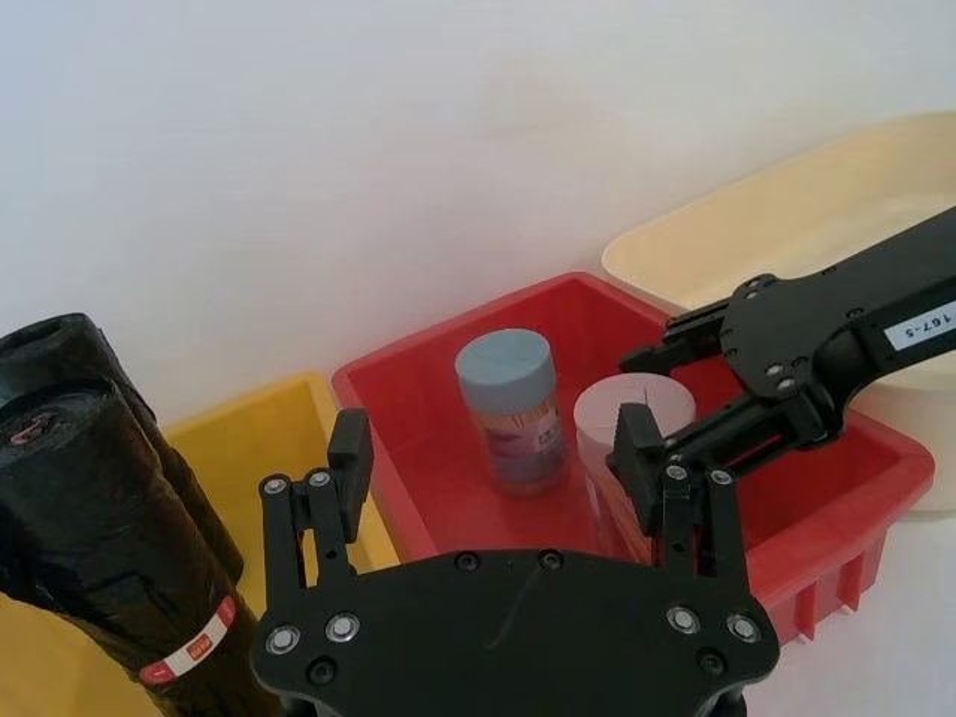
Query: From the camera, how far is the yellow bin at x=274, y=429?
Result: approx. 0.359 meters
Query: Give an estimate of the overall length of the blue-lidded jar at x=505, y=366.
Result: approx. 0.092 meters
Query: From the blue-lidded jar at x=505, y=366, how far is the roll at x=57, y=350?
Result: approx. 0.196 meters
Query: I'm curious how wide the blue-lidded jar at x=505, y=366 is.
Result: approx. 0.044 meters
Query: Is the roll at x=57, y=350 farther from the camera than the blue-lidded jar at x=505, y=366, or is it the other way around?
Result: the blue-lidded jar
